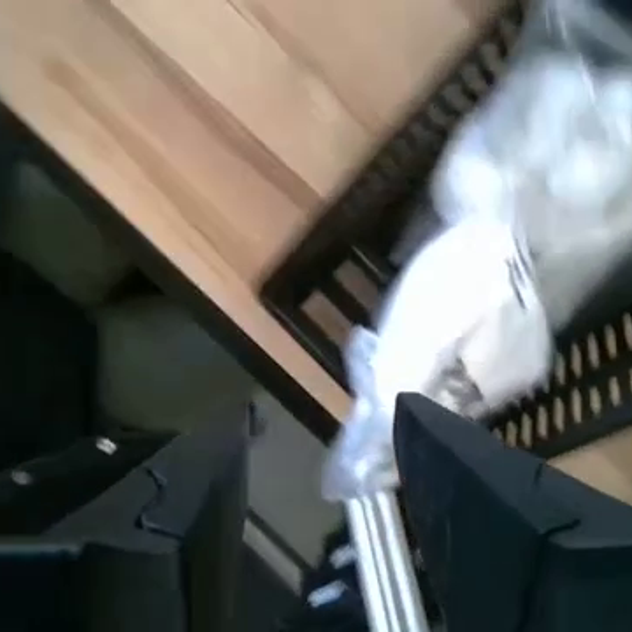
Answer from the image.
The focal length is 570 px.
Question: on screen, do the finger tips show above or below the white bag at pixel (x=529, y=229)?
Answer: The finger tips appear below the white bag at pixel (x=529, y=229) in the image.

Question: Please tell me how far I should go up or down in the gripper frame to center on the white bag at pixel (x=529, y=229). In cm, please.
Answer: That's 2.4 cm up, gripper frame.

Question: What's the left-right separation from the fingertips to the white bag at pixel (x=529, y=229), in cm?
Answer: It comes to 5.7 cm right.

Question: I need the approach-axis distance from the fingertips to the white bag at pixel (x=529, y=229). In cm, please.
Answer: Looks like 5.3 cm.

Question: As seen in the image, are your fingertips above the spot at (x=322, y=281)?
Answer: No.

